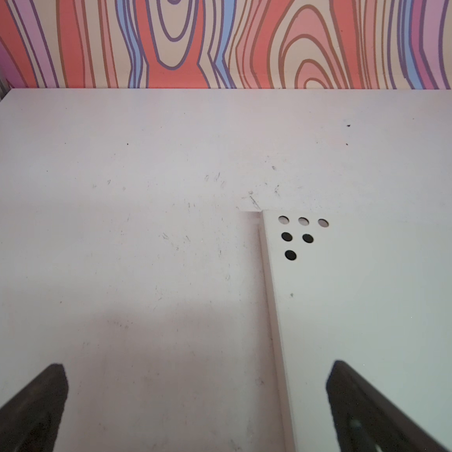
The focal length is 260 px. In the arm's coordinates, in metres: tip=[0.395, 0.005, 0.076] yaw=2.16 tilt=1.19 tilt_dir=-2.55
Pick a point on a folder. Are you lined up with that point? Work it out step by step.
Folder: pixel (403, 325)
Spot straight below the gripper: (188, 416)
Offset right in the image ≈ 0.136 m
Offset up in the image ≈ 0.044 m
Image right, in the arm's axes = (cos(yaw), sin(yaw)) = (cos(2.16), sin(2.16)) = (-0.556, 0.831)
Image up, in the arm's axes = (-sin(yaw), cos(yaw)) = (-0.831, -0.556)
Move = offset right × image right + offset up × image up = 0.136 × (-0.556, 0.831) + 0.044 × (-0.831, -0.556) = (-0.112, 0.089) m
Goal = tip + move = (0.395, 0.005) + (-0.112, 0.089) = (0.283, 0.094) m
Length of the move = √((-0.112)² + 0.089²) = 0.143 m
Lined up (within 0.02 m)? 0.143 ≥ 0.02, so no
